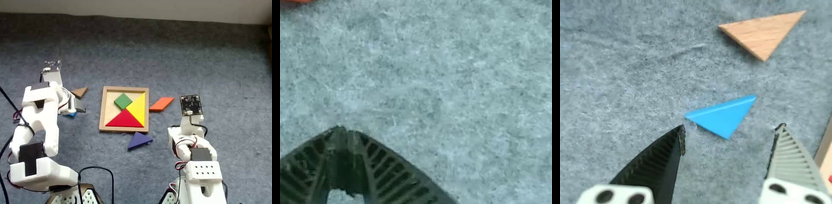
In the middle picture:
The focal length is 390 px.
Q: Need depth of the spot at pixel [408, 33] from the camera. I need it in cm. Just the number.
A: 16.1
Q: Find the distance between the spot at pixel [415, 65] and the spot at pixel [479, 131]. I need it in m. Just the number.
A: 0.036
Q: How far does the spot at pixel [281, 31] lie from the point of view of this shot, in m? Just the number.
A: 0.154
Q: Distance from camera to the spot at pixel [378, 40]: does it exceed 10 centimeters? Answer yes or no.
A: yes
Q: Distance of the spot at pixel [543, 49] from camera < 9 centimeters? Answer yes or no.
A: no
